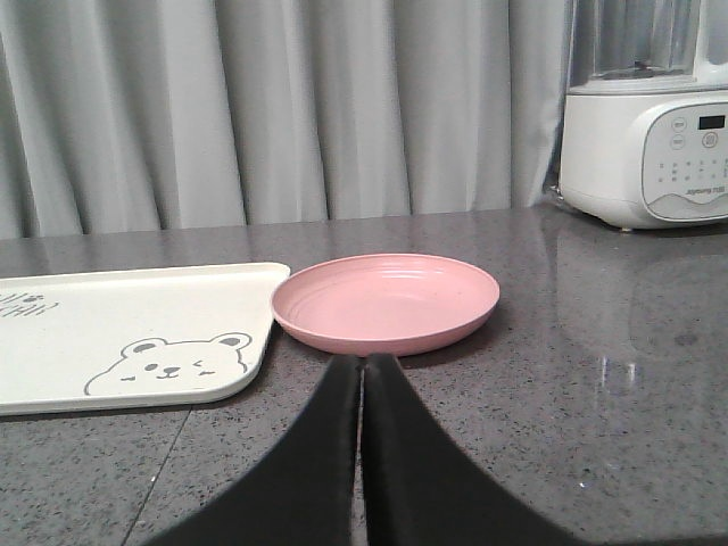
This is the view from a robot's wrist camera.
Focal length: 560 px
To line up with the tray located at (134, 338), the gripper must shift left.
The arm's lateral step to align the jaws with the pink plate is 3.7cm to the right.
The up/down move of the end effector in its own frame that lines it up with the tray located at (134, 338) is 16.6cm down.
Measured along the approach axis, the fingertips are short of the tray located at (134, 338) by 32.3cm.
